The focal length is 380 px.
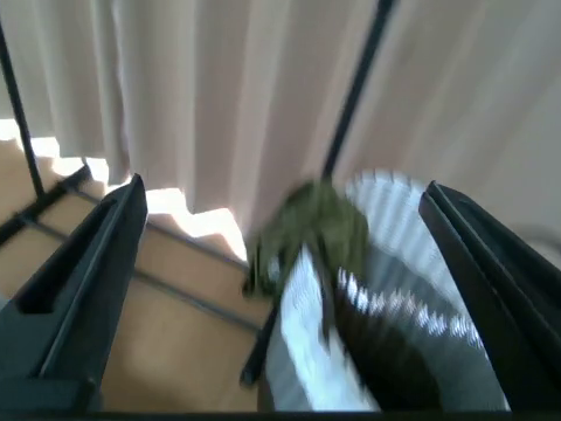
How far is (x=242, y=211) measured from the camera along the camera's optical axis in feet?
3.498

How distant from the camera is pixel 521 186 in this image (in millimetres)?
801

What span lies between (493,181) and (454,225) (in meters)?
0.743

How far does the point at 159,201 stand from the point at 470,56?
0.813 m

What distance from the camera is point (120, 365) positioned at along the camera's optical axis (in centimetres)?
75.4

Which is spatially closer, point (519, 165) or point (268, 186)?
point (519, 165)

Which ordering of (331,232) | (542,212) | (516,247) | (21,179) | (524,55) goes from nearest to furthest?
(516,247)
(331,232)
(524,55)
(542,212)
(21,179)

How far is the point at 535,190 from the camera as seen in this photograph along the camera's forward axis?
0.798m

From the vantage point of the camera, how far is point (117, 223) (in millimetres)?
151

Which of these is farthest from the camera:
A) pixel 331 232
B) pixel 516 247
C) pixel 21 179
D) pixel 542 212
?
pixel 21 179

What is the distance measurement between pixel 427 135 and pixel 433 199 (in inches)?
25.64

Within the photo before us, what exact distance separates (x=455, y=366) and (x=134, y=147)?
90.7 cm

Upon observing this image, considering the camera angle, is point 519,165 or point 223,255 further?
point 223,255

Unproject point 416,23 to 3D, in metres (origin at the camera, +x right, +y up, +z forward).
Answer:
(0.229, 0.315, 0.653)

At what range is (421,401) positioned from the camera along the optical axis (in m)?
0.748

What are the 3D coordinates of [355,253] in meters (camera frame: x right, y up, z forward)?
(0.108, -0.062, 0.557)

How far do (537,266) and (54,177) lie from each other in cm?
118.7

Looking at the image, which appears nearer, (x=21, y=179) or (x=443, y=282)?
(x=443, y=282)

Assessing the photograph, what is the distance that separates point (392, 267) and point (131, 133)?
73.3 centimetres

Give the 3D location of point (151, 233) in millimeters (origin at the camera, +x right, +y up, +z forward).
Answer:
(-345, -61, 992)

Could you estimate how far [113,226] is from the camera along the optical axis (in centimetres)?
14.8

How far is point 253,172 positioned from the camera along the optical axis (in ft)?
3.224

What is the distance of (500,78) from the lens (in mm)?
676
